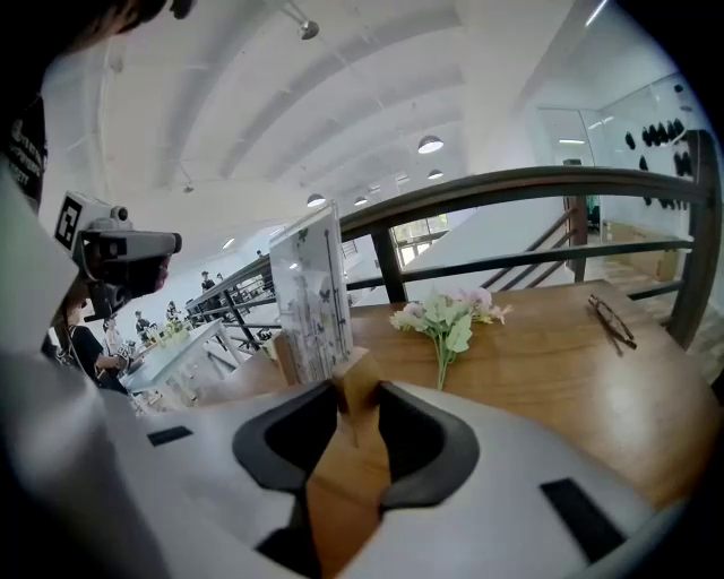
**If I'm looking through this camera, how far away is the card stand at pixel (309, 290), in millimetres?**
103 mm

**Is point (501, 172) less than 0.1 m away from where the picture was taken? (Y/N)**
N

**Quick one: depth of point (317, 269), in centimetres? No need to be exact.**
10 cm

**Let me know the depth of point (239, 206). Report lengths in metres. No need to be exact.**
3.66 m

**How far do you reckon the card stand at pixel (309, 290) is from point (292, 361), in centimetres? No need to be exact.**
7 cm

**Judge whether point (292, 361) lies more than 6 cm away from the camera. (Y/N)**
Y

